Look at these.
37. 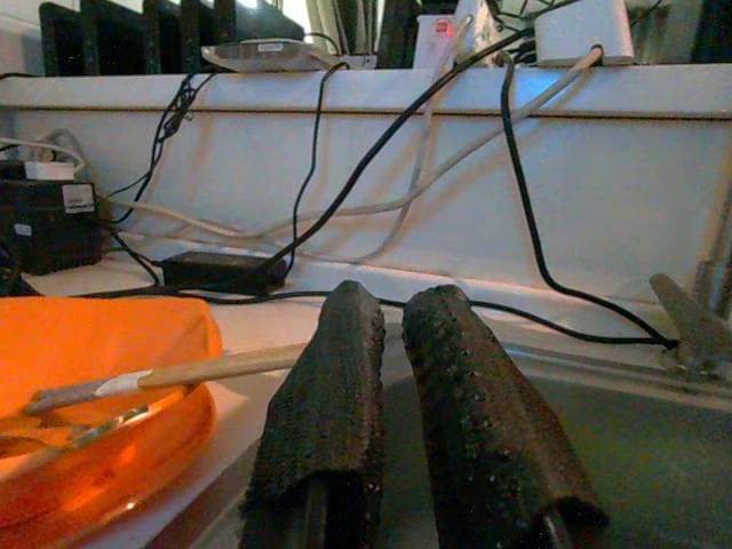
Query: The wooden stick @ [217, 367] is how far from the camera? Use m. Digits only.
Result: 0.168
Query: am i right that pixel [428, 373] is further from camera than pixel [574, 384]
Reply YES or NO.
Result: NO
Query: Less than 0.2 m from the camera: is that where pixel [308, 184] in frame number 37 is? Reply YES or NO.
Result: NO
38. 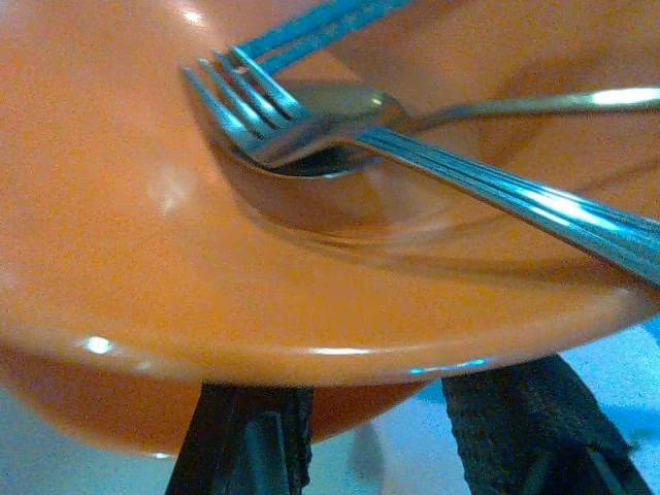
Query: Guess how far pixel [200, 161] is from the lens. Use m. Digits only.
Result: 0.118
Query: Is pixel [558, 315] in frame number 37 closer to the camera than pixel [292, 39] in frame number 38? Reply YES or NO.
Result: NO
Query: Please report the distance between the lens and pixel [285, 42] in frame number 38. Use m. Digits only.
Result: 0.138
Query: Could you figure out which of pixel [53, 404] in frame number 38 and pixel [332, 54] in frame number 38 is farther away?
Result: pixel [332, 54] in frame number 38
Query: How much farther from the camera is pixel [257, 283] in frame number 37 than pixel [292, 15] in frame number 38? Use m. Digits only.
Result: 0.353
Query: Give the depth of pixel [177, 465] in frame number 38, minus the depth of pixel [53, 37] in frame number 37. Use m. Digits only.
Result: -0.585
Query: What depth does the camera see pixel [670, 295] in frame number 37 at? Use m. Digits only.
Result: 0.324
